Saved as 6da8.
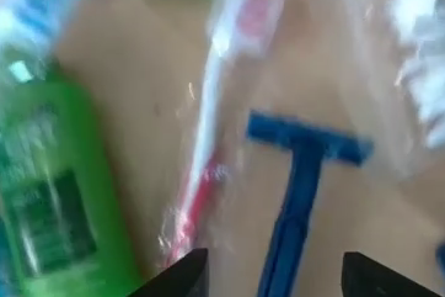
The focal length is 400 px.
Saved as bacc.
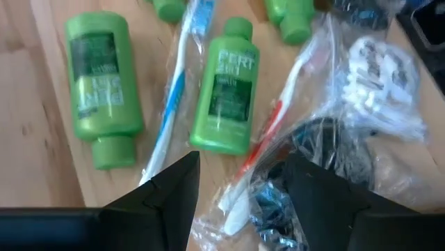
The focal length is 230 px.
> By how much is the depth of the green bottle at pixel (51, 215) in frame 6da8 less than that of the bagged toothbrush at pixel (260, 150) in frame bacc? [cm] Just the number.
3.9
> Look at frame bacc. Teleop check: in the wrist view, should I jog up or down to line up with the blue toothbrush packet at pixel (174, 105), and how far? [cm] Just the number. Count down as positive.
-1.7
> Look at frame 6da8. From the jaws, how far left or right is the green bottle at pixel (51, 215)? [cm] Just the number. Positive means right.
-7.0
